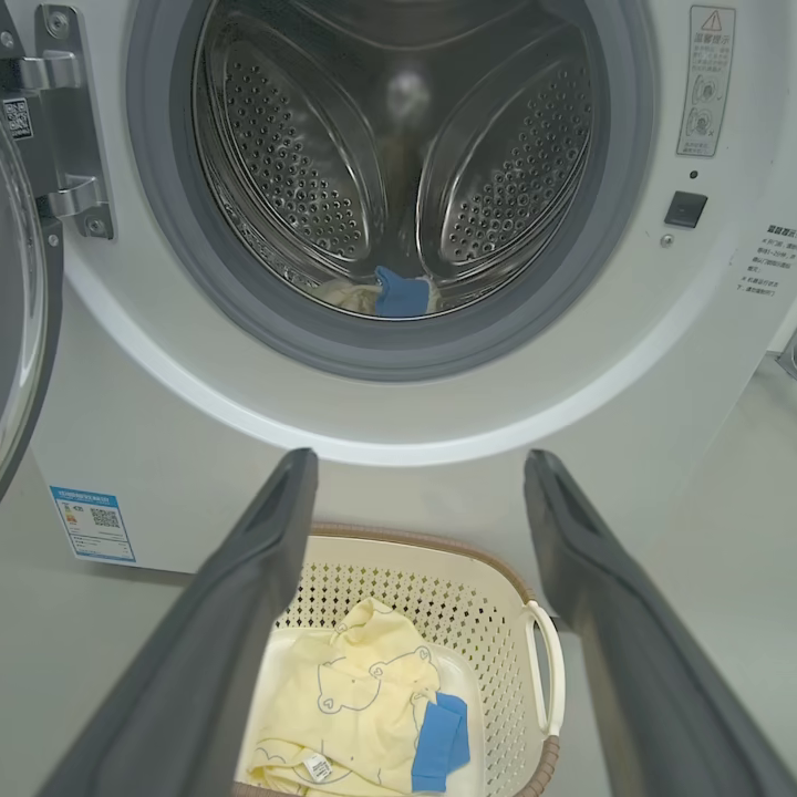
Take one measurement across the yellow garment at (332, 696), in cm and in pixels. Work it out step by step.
True size ≈ 13.3 cm
Edge pixels: (280, 682), (423, 721)
Apparent size = √((423 − 280)² + (721 − 682)²) = 148 px
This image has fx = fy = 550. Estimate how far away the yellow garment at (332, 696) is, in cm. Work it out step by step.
Distance = focal length × true size ÷ apparent size = 550 × 13.3 ÷ 148 = 49.4 cm
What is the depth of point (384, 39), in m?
0.335
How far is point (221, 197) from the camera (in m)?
0.378
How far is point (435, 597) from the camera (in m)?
0.543
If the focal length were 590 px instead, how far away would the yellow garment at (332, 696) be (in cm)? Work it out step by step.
Distance = focal length × true size ÷ apparent size = 590 × 13.3 ÷ 148 = 53.0 cm
